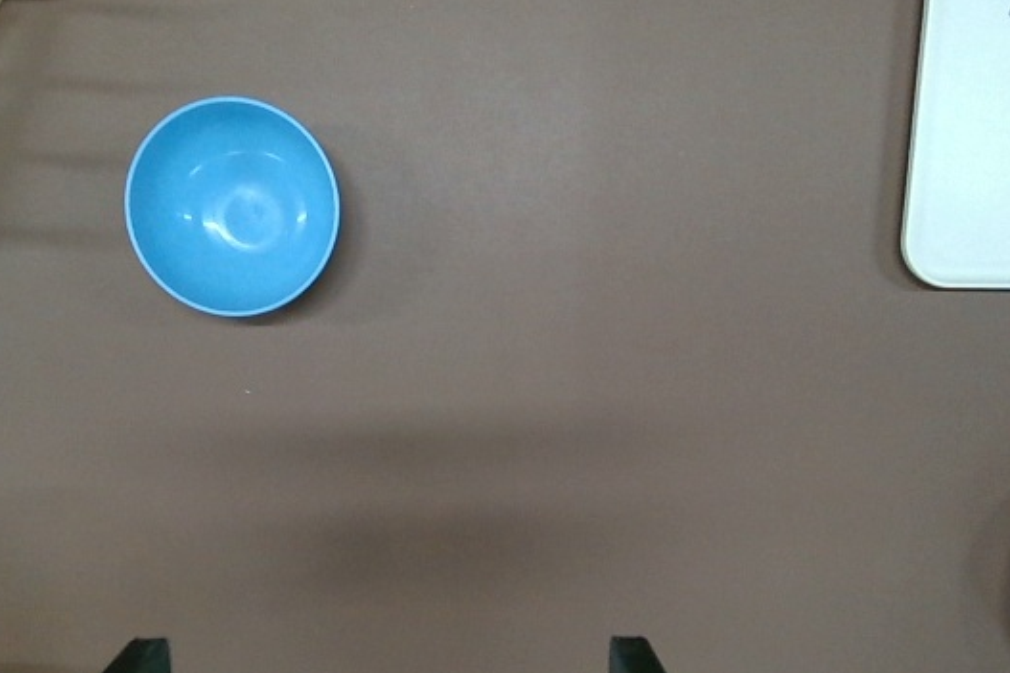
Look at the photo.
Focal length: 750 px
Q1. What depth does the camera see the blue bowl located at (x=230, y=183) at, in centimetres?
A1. 49.7 centimetres

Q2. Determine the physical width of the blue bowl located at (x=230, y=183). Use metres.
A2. 0.133 metres

